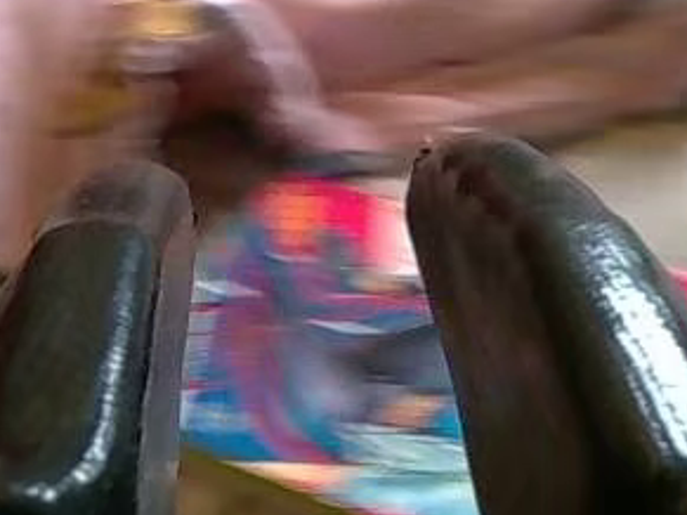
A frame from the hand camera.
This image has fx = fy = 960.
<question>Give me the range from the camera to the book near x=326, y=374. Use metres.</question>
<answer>0.330</answer>
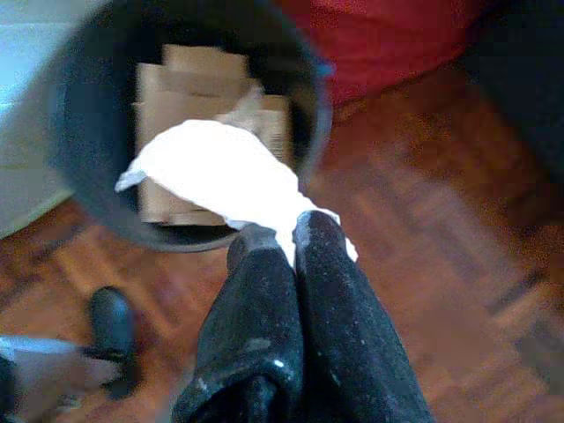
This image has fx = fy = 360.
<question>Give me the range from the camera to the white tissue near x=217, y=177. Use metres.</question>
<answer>0.092</answer>
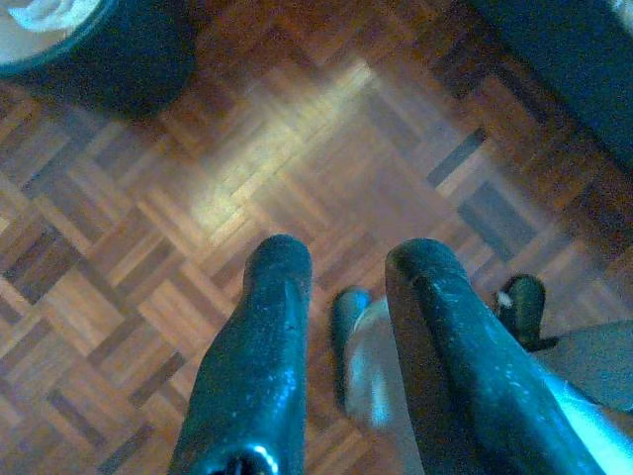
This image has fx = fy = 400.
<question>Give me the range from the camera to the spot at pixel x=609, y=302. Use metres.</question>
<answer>0.632</answer>
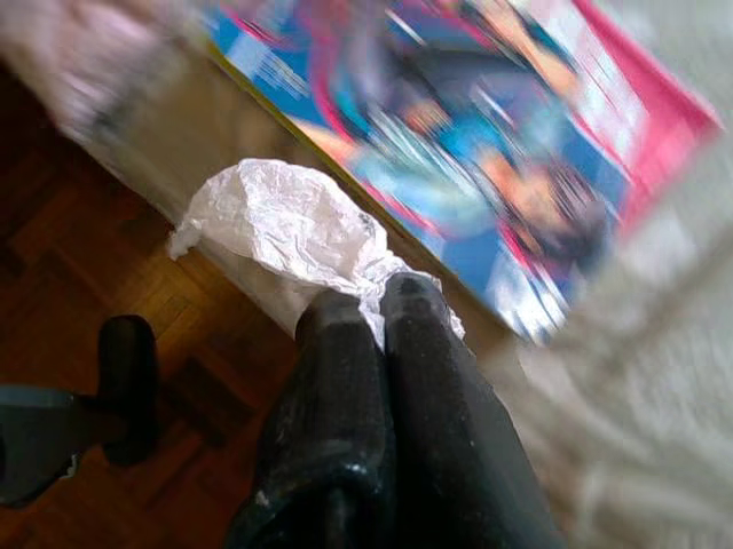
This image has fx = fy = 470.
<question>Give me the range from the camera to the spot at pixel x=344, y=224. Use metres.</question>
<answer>0.101</answer>
